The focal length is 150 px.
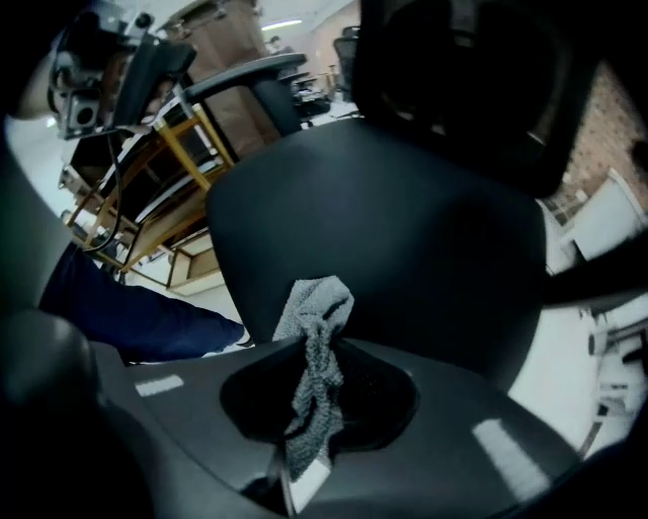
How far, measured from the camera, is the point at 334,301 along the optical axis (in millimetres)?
112

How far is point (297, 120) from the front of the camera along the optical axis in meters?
0.276

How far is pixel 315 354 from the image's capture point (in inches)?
3.39

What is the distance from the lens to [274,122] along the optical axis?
26.9 centimetres

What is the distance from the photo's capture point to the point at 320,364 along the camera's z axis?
84 mm

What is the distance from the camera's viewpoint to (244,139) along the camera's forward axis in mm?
468
